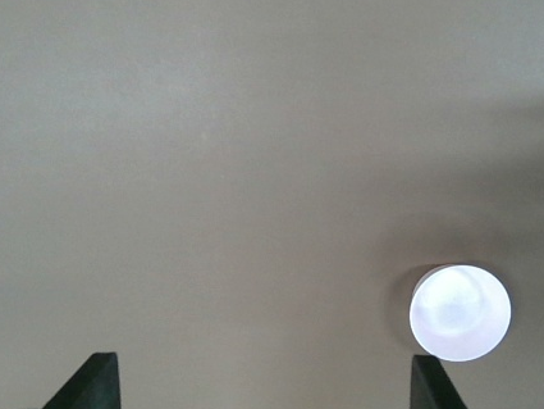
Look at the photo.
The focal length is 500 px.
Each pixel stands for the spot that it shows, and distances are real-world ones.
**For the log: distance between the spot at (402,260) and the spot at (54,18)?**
approximately 51.2 centimeters

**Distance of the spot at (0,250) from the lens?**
approximately 64.8 centimeters

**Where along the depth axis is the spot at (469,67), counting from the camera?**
approximately 56.7 centimeters

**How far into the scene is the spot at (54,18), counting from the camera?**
approximately 59.6 centimeters

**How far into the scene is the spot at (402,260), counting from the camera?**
approximately 61.0 centimeters

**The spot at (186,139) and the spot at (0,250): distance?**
approximately 28.2 centimeters

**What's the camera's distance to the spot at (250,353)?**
approximately 64.4 centimeters

